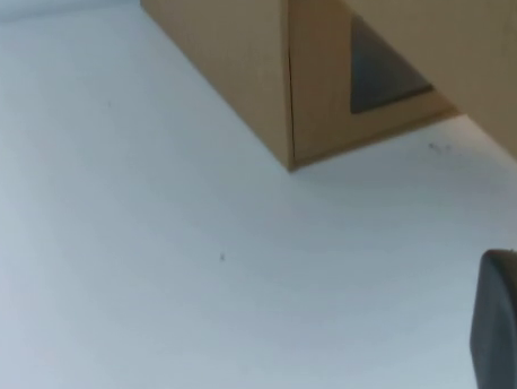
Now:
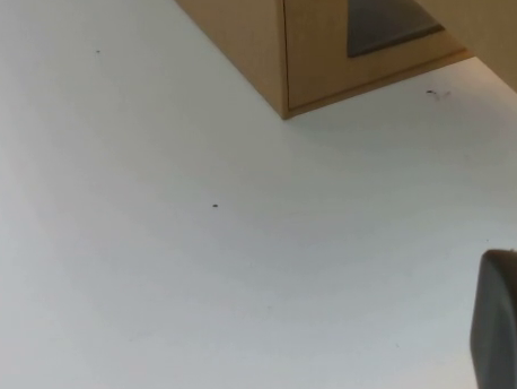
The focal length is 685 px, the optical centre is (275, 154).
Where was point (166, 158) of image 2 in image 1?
[176, 210]
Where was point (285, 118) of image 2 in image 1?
[290, 170]
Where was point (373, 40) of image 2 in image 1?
[375, 96]
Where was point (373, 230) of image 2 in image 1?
[376, 282]
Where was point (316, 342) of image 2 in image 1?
out of view
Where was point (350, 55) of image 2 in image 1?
[353, 112]
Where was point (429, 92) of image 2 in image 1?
[430, 145]
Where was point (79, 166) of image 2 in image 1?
[92, 218]
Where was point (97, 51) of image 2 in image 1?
[110, 104]
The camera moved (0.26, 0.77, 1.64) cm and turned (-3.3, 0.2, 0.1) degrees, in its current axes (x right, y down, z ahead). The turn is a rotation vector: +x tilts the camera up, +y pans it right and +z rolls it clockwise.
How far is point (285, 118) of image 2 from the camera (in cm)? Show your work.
Match in image 1: (290, 170)
Lens distortion: small
Without the rotation = (290, 170) rotated by (3.3, -0.2, -0.1) degrees = (288, 131)
Parallax in y = 131 - 118 = 13 px
Pixels from centre = 131 - 154 = -23 px
Depth = (focal length * move down - pixels from centre * move ahead) / parallax = (685 * 0.77 - (-23) * 1.64) / 13 = (527.45 - (-37.72)) / 13 = 565.17 / 13 = 43.5 cm
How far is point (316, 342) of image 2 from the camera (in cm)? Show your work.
Match in image 1: out of view, so can't triangulate
Depth ≈ 31.2 cm
